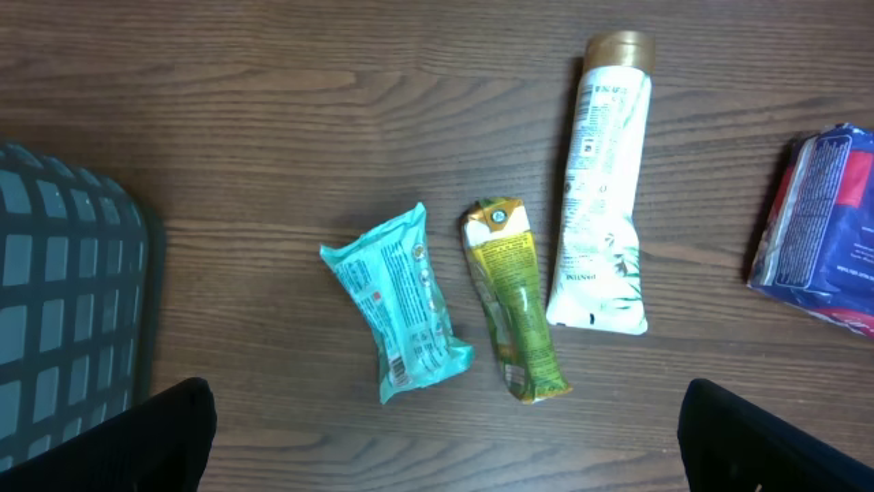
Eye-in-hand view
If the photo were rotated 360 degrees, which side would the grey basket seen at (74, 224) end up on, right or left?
left

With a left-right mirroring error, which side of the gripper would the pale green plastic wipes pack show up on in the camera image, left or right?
right

